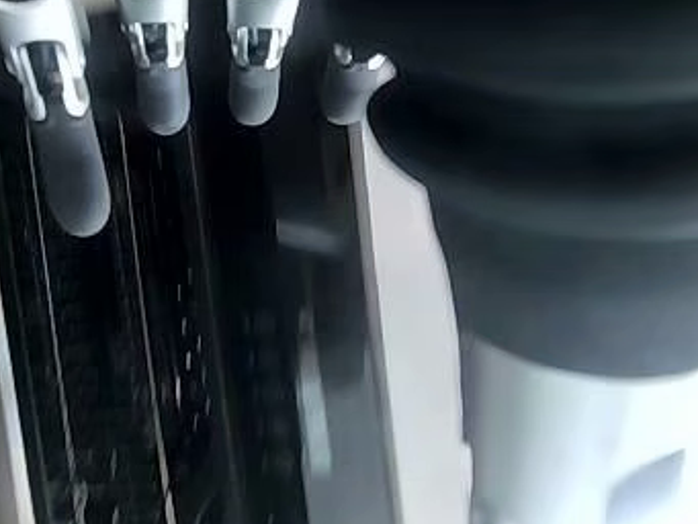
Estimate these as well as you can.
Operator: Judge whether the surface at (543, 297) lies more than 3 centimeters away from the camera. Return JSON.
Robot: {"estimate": true}
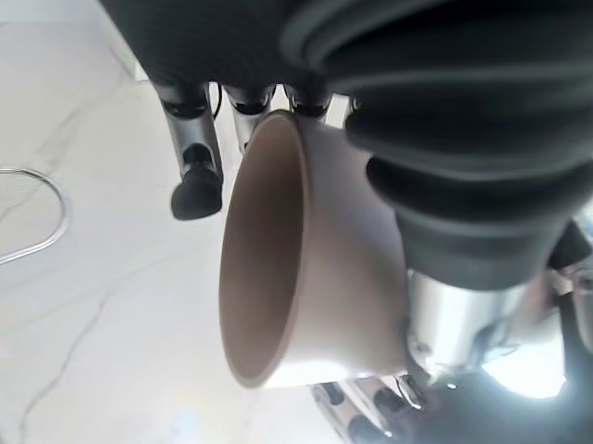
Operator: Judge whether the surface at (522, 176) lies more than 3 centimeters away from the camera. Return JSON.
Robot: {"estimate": true}
